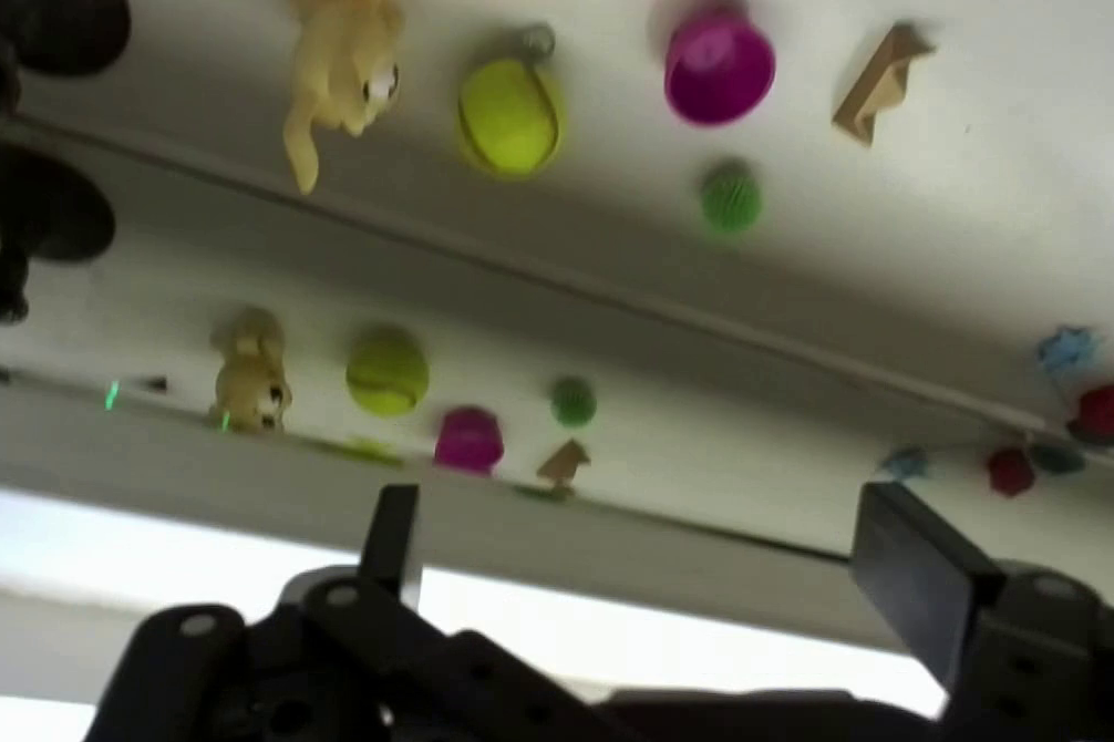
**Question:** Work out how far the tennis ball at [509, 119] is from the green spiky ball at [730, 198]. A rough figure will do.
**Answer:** Approximately 17 centimetres.

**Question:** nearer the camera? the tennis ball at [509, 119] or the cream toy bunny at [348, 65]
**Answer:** The cream toy bunny.

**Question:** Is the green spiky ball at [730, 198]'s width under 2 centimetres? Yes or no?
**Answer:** No.

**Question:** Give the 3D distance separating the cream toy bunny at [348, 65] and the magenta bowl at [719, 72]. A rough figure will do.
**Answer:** Approximately 21 centimetres.

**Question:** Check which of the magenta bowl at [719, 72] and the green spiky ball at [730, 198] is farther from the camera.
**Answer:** The green spiky ball.

